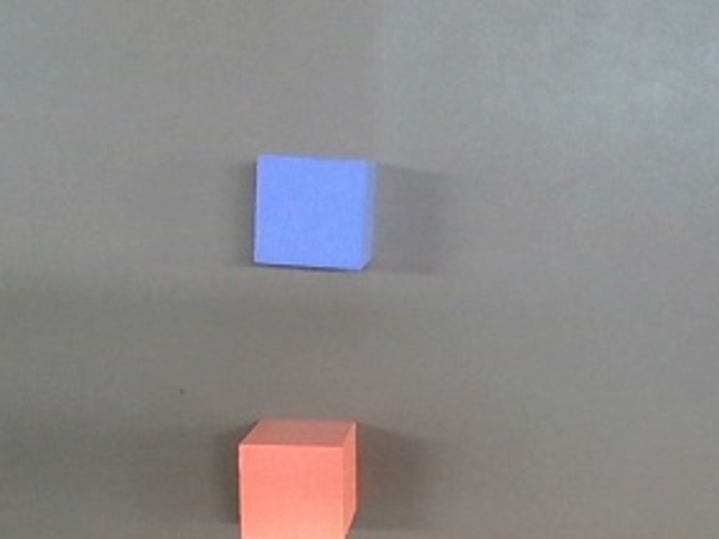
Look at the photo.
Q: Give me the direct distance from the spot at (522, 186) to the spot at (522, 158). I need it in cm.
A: 1.7 centimeters
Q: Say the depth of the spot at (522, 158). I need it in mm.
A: 604 millimeters
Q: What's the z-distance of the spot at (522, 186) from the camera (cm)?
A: 60.6 centimeters
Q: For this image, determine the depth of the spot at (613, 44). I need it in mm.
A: 589 millimeters
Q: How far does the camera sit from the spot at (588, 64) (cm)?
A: 59.2 centimeters
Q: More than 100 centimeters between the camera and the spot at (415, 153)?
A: no
